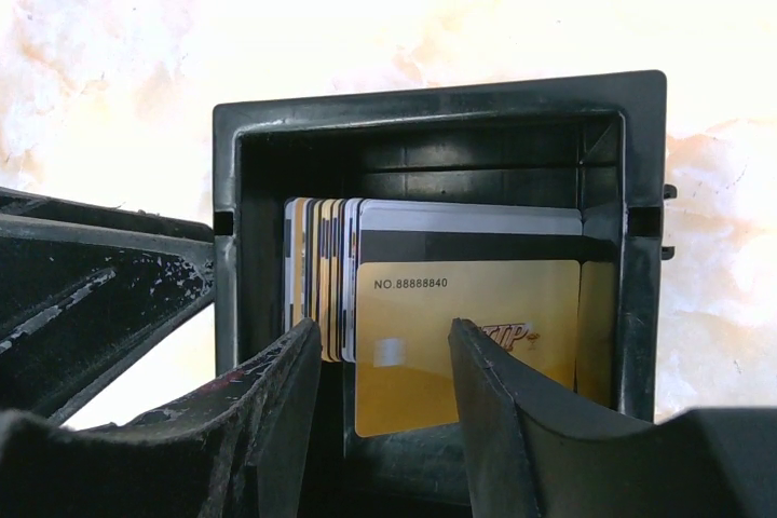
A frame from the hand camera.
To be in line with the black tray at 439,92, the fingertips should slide 0.014 metres right.
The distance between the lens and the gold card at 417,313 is 0.142 metres.
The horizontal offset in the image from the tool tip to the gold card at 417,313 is 0.009 metres right.
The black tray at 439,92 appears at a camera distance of 0.120 metres.
